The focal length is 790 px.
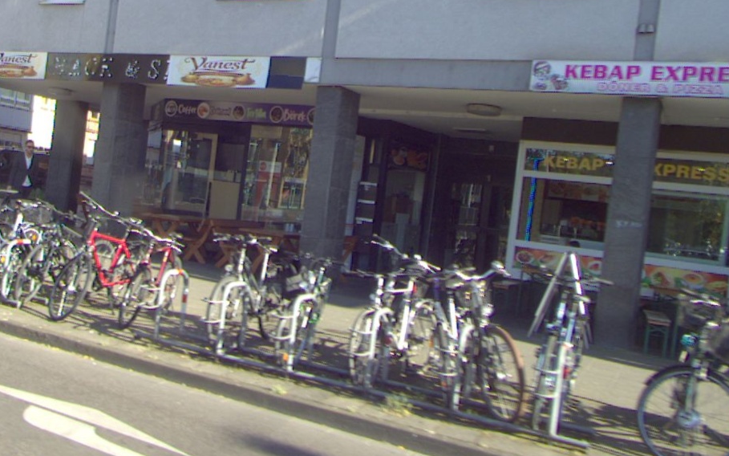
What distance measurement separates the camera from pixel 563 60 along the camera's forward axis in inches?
428

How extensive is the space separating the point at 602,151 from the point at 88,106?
12.5 m

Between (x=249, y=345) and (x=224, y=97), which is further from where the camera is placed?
(x=224, y=97)

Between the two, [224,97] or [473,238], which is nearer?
[224,97]

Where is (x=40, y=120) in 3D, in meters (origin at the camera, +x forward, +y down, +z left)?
(56.74, -7.90, 24.49)

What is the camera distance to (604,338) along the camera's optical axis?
1083 centimetres

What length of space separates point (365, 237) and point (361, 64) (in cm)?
415

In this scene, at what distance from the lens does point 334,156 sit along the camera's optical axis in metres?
12.4

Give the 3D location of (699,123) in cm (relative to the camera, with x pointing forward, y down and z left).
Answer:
(1243, -147, -475)

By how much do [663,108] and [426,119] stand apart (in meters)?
4.73

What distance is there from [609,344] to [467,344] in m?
5.16

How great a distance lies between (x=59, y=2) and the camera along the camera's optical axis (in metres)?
14.3

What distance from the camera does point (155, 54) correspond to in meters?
13.5

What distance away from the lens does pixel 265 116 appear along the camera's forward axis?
50.9 feet

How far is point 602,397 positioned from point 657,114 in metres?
4.25

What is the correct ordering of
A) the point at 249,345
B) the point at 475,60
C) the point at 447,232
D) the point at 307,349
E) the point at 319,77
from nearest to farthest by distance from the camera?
the point at 307,349 < the point at 249,345 < the point at 475,60 < the point at 319,77 < the point at 447,232

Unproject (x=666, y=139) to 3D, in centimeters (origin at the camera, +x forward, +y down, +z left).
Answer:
(1287, -130, -445)

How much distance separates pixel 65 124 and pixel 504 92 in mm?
12408

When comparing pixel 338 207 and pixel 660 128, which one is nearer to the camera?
pixel 660 128

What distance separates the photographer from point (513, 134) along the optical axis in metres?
16.0

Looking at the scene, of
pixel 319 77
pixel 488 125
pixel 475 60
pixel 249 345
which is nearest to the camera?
pixel 249 345

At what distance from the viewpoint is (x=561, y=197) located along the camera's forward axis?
17.4 metres

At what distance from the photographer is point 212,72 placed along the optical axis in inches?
510
